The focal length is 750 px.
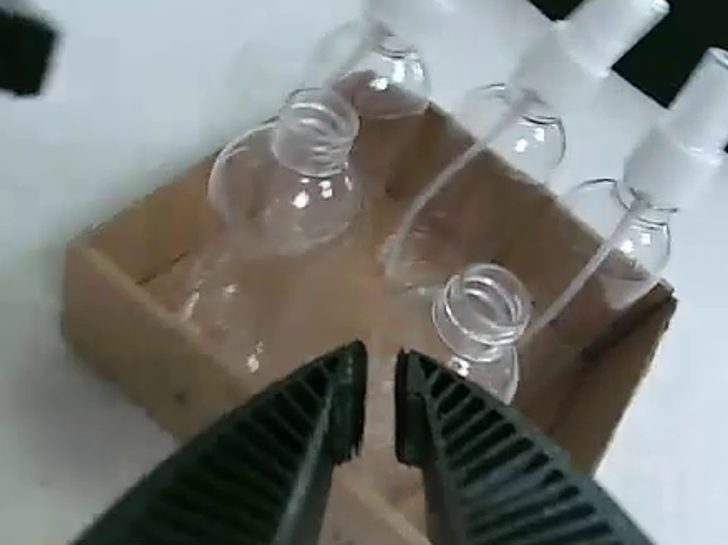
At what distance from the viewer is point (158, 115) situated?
320 mm

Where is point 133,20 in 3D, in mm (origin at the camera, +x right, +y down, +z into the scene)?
(-104, -114, 346)

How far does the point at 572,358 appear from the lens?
307 millimetres

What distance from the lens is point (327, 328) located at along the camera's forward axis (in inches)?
11.20

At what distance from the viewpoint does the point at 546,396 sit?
0.301m

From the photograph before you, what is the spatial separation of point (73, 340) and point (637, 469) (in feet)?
0.721

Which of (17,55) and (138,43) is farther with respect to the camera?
(138,43)

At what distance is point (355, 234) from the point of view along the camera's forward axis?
1.002ft

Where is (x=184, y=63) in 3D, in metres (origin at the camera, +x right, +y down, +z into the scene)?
(-0.080, -0.094, 0.341)

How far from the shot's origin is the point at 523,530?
8.8cm

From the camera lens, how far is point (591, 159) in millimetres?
406

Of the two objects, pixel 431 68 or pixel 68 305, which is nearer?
pixel 68 305

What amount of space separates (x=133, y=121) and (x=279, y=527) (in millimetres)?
256

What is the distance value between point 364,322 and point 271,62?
14.6cm

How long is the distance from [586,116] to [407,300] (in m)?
0.196

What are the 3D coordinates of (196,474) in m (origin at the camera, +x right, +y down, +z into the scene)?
(-0.021, 0.025, 0.096)

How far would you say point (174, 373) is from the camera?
0.221 metres

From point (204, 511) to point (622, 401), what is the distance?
194 millimetres

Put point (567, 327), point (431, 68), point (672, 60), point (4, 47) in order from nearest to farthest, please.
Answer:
1. point (4, 47)
2. point (567, 327)
3. point (431, 68)
4. point (672, 60)

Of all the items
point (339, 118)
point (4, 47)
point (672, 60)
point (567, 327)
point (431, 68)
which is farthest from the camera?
point (672, 60)

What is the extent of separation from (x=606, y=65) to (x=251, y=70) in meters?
0.189

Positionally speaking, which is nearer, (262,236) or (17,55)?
(17,55)

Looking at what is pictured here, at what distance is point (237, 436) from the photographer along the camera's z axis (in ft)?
0.343
